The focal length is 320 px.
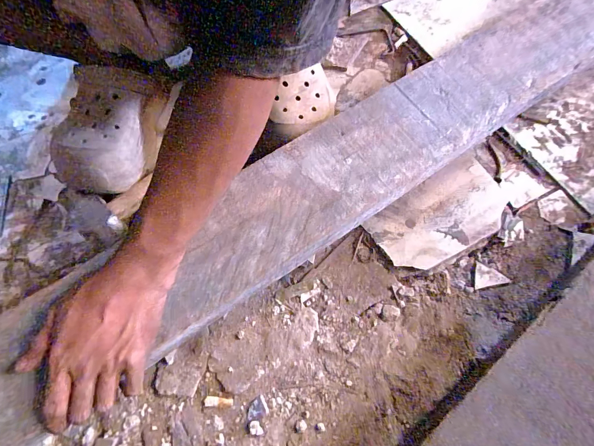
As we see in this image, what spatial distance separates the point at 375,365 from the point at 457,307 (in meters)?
0.13

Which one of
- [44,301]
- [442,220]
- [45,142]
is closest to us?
[44,301]

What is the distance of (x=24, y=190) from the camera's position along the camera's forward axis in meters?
0.45

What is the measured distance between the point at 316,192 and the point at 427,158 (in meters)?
0.14

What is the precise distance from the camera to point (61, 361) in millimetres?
271

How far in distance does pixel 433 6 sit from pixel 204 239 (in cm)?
63.3

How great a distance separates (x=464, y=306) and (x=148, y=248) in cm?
37.3

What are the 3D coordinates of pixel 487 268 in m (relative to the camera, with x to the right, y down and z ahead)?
(0.250, 0.060, 0.420)

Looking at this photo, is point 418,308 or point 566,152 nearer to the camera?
point 418,308

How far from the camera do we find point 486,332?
391 mm

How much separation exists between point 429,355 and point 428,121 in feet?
0.95

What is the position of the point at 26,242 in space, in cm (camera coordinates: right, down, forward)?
(-35.5, 2.6, 42.2)

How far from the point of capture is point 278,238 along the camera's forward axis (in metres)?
0.35

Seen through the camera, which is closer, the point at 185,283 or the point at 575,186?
the point at 185,283

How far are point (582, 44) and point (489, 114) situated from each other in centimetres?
23.5

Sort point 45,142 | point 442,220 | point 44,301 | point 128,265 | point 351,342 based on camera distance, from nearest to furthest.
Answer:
point 128,265 → point 44,301 → point 351,342 → point 442,220 → point 45,142

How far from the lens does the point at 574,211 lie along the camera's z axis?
0.45m

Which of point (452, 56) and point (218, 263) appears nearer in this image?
point (218, 263)

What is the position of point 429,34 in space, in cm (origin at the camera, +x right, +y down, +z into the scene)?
(25.1, -35.5, 60.7)

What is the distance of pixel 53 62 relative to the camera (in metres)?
0.56

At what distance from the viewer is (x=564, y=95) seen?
542 mm

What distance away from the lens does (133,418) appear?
0.35 meters

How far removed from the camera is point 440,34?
1.982ft
